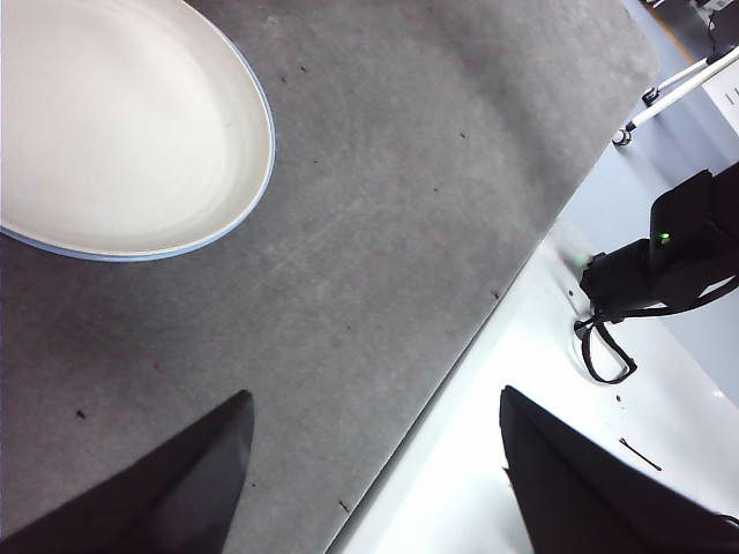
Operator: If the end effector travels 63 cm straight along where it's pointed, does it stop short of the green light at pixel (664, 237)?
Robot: no
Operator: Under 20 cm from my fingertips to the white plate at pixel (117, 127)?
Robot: no
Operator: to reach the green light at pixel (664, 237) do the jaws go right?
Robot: yes
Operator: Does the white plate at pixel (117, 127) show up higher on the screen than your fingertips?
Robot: yes
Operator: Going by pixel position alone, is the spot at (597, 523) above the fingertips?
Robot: no
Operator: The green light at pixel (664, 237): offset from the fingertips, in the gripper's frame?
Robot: 24.0 cm right, then 5.2 cm down, then 32.3 cm forward
